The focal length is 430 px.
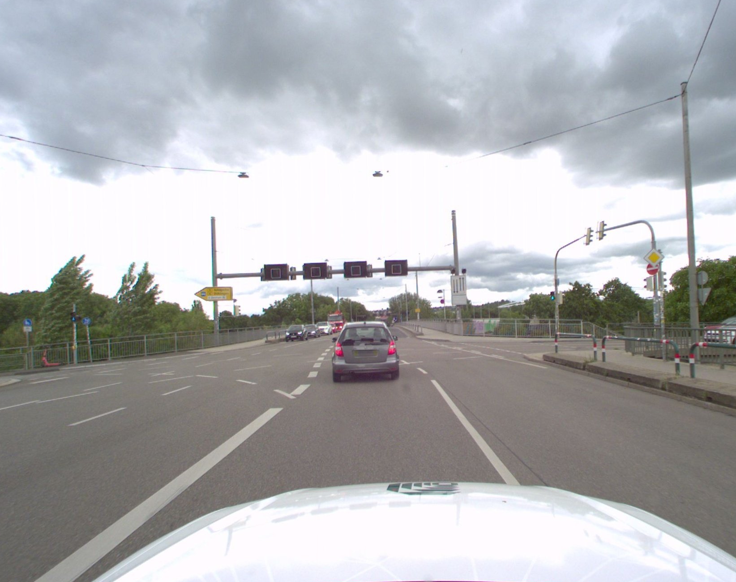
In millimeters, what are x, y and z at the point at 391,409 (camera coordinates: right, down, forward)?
(452, 2071, 7581)

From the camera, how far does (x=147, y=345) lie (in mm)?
31238

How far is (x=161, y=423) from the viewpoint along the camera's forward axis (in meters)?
7.44

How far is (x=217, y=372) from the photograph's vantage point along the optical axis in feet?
51.7

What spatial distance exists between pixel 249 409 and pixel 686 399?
25.7 ft

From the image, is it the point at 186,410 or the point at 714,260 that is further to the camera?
the point at 714,260

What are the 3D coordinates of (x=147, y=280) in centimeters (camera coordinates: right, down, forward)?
(-1430, -59, 3064)

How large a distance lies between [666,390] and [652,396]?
310 millimetres

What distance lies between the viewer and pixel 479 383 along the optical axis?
9.88 metres

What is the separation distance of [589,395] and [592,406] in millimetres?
1124

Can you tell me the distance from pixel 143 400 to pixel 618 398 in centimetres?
994

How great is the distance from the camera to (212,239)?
1426 inches

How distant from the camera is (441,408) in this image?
285 inches

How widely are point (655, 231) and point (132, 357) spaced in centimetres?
3111

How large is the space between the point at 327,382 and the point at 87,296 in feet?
112

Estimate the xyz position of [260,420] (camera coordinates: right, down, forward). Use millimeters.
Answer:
(-1692, 2066, 7107)

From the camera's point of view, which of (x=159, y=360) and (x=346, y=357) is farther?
(x=159, y=360)

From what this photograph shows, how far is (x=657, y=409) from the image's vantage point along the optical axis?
21.0ft

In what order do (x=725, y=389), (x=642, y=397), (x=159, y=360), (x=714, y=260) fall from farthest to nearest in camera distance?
(x=714, y=260) > (x=159, y=360) > (x=642, y=397) > (x=725, y=389)

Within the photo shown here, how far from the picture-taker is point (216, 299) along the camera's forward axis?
35871 mm

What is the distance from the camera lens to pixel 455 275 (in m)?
35.1

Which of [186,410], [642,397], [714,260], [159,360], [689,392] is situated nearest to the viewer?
[689,392]
